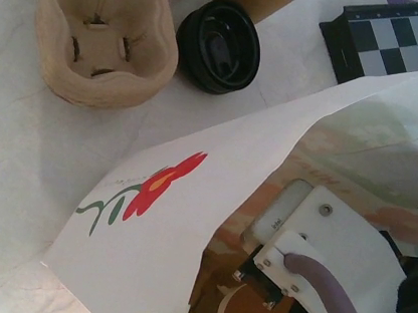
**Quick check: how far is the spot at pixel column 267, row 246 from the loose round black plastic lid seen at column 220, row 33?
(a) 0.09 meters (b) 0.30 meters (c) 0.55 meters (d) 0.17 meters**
b

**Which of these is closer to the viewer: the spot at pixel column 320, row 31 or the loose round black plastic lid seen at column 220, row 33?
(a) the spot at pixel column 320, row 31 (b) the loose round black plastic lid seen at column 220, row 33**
b

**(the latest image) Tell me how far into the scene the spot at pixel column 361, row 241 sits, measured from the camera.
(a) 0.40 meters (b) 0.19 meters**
b

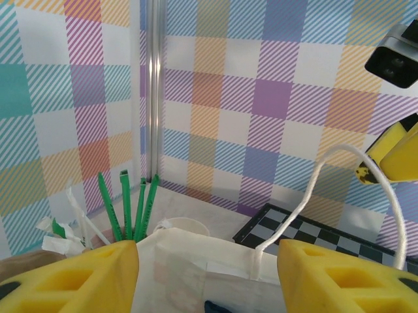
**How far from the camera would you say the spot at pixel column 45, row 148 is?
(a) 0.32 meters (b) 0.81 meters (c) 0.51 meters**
c

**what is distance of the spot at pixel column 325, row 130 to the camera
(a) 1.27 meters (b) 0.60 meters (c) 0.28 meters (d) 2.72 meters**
b

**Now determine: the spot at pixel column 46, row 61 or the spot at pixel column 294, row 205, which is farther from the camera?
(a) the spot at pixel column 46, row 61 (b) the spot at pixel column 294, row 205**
b

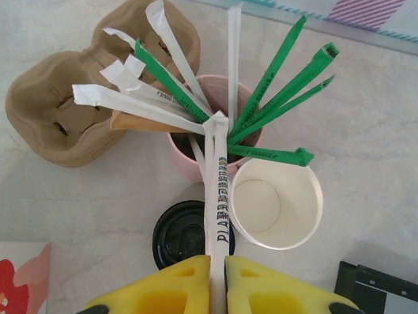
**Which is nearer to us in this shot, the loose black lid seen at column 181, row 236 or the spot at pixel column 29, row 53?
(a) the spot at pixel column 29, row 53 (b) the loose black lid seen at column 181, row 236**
b

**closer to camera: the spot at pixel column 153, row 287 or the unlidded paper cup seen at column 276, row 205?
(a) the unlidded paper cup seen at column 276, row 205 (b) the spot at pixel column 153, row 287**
b

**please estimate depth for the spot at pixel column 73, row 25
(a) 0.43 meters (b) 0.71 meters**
a

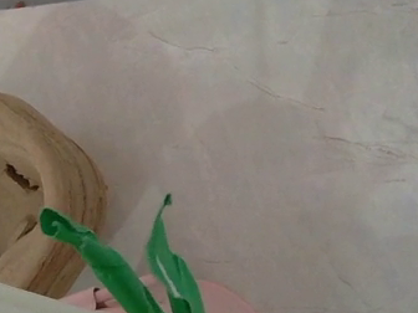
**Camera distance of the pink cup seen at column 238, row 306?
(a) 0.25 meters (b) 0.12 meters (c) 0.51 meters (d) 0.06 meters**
a

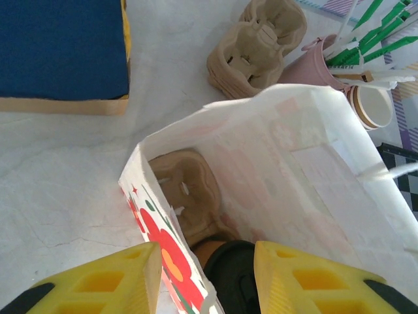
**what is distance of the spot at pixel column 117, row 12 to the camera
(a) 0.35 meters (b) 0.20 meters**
a

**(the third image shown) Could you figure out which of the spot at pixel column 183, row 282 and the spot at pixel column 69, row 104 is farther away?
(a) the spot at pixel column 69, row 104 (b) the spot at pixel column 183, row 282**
a

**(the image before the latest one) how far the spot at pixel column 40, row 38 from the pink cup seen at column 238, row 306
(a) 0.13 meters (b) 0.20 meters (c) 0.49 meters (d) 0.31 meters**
b

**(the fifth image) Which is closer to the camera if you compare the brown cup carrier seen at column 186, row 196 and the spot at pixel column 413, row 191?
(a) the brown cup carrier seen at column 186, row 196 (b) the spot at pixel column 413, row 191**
a

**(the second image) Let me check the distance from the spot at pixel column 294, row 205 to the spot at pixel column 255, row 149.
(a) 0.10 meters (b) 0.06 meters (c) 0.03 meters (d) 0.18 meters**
d

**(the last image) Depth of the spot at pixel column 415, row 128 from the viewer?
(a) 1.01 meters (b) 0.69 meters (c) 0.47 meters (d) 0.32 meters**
b

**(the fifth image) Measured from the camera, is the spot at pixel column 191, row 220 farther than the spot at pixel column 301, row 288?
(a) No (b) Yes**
b

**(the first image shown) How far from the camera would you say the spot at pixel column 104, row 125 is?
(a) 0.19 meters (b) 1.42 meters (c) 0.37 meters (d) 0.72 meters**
c

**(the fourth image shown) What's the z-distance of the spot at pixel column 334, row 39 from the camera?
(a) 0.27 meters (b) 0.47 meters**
a

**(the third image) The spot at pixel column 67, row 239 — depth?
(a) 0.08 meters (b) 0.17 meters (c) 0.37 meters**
c

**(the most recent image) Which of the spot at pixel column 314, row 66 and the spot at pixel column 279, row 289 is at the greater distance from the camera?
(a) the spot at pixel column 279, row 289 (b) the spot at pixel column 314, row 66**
b

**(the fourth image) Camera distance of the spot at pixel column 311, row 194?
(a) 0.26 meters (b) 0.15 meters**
a

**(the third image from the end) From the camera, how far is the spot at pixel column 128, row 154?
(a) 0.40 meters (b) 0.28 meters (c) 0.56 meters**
a

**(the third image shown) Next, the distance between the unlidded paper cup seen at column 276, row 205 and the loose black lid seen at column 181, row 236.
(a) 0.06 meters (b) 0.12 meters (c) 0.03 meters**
b

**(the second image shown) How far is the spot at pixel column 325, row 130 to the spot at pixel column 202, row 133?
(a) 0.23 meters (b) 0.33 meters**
b

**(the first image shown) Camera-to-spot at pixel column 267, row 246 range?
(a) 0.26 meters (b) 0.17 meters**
b

